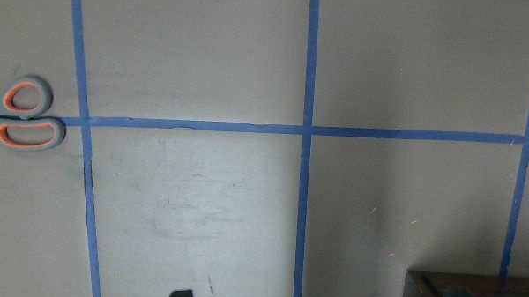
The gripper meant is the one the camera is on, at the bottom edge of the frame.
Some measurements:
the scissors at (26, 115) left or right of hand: Left.
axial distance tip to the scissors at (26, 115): 28.4 centimeters.
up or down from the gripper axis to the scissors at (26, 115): Up.
